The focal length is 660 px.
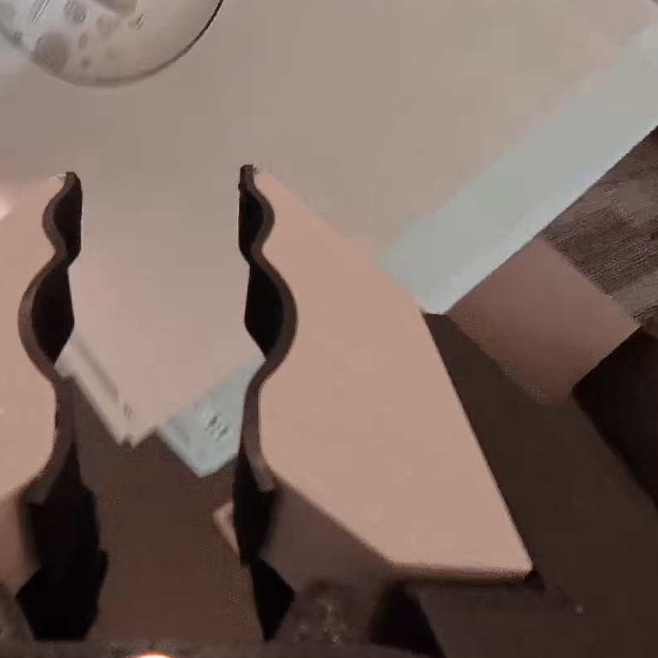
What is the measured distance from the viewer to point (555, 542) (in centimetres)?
7.6

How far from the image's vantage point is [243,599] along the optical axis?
13.53 inches

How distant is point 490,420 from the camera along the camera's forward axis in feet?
0.284

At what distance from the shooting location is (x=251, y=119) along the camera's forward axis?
0.649ft

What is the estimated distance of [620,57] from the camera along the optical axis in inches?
7.57

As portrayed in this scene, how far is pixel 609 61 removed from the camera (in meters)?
0.192

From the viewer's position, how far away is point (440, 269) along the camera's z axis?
0.689 ft

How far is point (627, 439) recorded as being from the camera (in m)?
0.451
